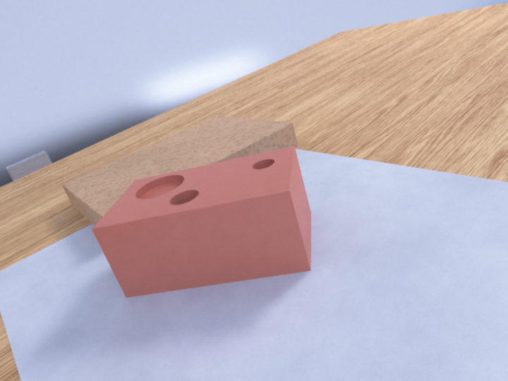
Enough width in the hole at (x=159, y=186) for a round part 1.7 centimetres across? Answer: Yes
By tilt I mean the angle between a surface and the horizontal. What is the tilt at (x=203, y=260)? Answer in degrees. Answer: 90
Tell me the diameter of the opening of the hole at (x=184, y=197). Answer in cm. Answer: 1.8
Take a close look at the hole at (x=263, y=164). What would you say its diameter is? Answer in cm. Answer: 1.4
